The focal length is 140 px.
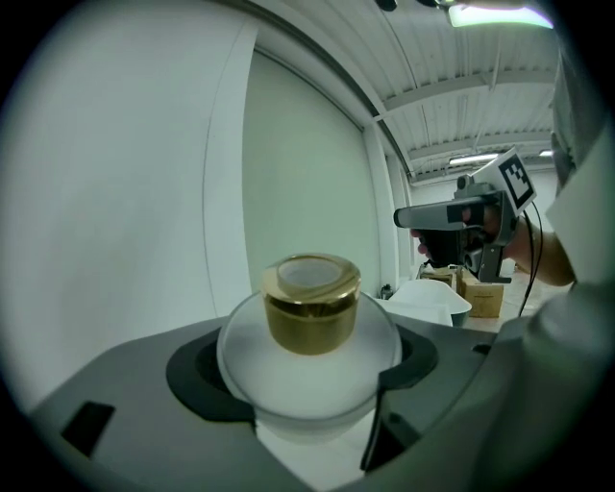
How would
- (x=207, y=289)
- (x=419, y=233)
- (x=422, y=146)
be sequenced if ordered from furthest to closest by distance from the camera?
(x=422, y=146) > (x=207, y=289) > (x=419, y=233)

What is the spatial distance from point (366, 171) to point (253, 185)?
135.5cm

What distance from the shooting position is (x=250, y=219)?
1.624 feet

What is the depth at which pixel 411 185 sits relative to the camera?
12.010 feet

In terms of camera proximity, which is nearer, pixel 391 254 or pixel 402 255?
pixel 391 254

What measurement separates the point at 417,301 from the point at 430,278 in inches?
37.40

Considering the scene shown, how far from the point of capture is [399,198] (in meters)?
2.154

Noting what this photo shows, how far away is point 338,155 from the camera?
0.986 metres

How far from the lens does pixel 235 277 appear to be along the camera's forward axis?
323 mm

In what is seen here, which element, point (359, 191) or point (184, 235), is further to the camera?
point (359, 191)

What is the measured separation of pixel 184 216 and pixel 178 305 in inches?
7.16

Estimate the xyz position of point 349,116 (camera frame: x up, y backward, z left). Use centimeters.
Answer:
(133.9, -118.4, -43.3)

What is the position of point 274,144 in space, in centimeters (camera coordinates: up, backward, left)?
(46.0, -57.5, 15.1)

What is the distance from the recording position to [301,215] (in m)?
0.682

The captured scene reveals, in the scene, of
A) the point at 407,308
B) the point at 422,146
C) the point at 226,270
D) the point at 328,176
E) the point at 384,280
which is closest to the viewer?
the point at 226,270

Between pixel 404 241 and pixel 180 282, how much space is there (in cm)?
274.8

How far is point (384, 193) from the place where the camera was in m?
1.455

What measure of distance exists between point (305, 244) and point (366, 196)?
0.993 metres

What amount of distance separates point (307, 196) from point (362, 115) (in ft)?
4.581

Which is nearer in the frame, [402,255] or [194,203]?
[194,203]

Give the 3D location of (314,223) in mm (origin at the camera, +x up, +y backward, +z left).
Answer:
(115, -750, -37)

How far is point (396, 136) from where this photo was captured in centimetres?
169.6

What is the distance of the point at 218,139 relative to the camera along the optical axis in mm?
284
